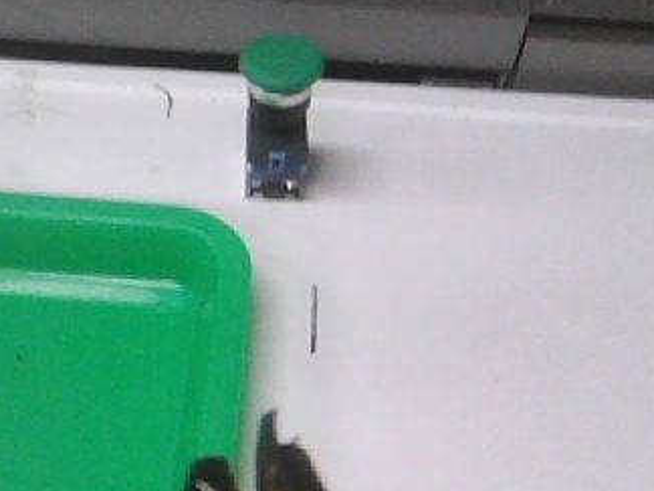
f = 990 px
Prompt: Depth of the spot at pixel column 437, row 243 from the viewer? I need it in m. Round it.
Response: The camera is 0.48 meters from the spot at pixel column 437, row 243.

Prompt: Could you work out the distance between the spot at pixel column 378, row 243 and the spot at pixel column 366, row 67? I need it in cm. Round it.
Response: It's about 13 centimeters.

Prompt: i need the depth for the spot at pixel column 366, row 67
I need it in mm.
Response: It's 560 millimeters away.

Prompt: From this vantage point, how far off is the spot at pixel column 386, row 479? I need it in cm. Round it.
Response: Somewhere near 39 centimeters.

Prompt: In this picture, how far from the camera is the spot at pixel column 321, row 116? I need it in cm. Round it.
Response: Estimated at 53 centimeters.

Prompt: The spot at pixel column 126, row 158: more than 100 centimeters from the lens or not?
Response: No

